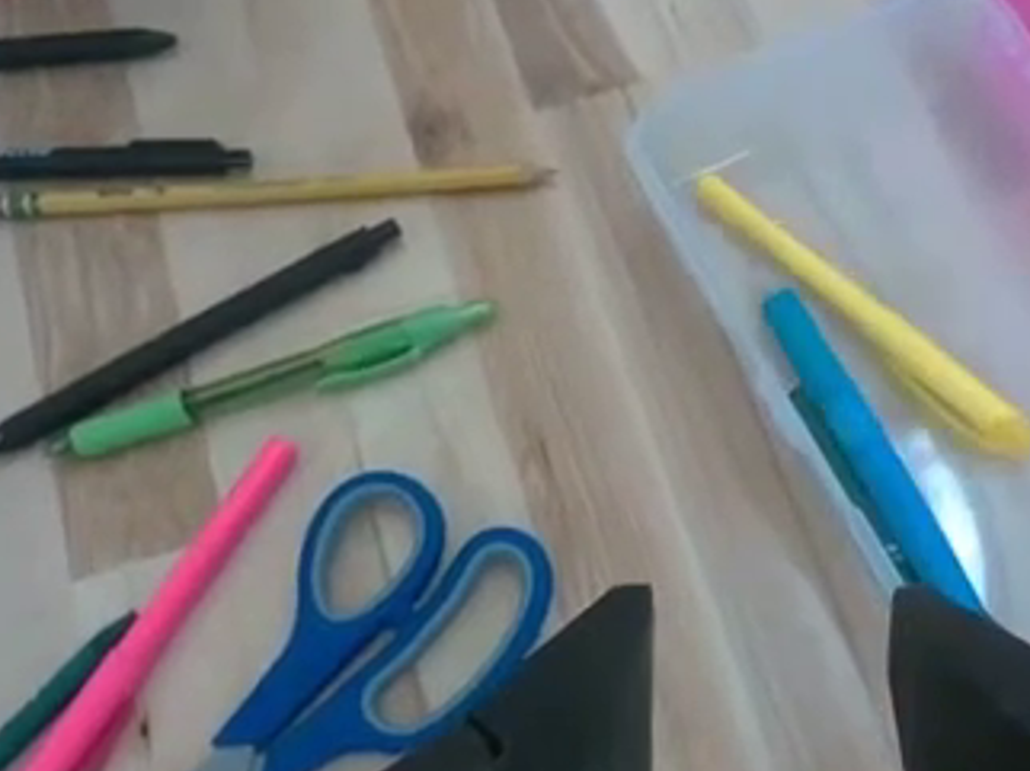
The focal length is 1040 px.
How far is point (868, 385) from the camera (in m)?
0.33
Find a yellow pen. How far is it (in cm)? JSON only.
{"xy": [961, 398], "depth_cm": 31.6}
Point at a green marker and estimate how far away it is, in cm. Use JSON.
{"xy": [375, 350], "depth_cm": 32.4}
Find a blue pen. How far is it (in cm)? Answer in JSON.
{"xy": [833, 391], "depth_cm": 31.6}
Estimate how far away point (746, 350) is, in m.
0.33
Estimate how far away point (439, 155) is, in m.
0.35
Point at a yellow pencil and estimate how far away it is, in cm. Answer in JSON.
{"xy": [212, 196], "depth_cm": 34.4}
